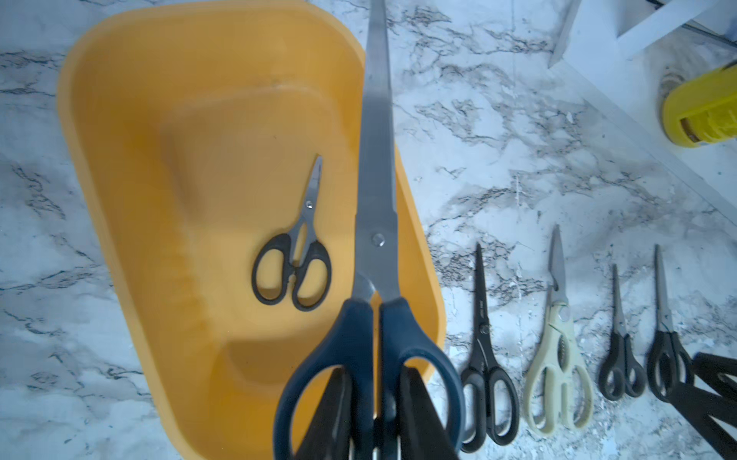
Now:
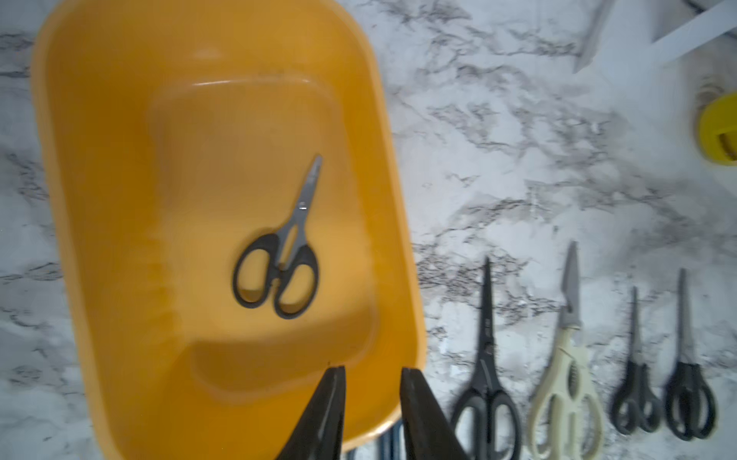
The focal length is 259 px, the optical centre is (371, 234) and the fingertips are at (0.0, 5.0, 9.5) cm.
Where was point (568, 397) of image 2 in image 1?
[559, 369]
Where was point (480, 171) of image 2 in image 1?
[466, 163]
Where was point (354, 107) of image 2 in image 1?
[348, 109]
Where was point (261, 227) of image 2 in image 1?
[273, 228]
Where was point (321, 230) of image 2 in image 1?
[328, 226]
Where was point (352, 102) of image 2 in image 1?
[347, 104]
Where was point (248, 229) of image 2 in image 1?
[261, 232]
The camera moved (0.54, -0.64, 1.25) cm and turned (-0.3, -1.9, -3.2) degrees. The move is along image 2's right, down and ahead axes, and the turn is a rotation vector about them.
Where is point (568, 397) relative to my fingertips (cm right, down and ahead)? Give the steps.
In image 1: (559, 369)
Lens distortion: small, but non-square pixels can throw off triangulation
Estimated depth ~ 24.3 cm
Right of the camera ~ 18.5 cm
Down from the camera ~ 14.4 cm
From the fingertips = (right, down, depth) - fingertips = (18.5, 14.4, 24.3) - (0.0, 5.0, 9.5) = (18.5, 9.4, 14.8) cm
Between the fingers? no
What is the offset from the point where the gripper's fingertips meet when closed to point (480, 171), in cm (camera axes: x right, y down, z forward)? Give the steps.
In image 1: (466, 163)
Lens distortion: small
With the camera's turn undone = (466, 163) rotated by (0.3, 1.9, 3.2) degrees = (480, 166)
Parallax in y = 166 - 171 = -5 px, too small to triangulate
Estimated depth ~ 24.2 cm
Right of the camera ~ 10.1 cm
Down from the camera ~ -5.5 cm
From the fingertips = (right, down, depth) - fingertips = (10.1, -5.5, 24.2) - (0.0, 5.0, 9.5) = (10.1, -10.5, 14.7) cm
Between the fingers? no
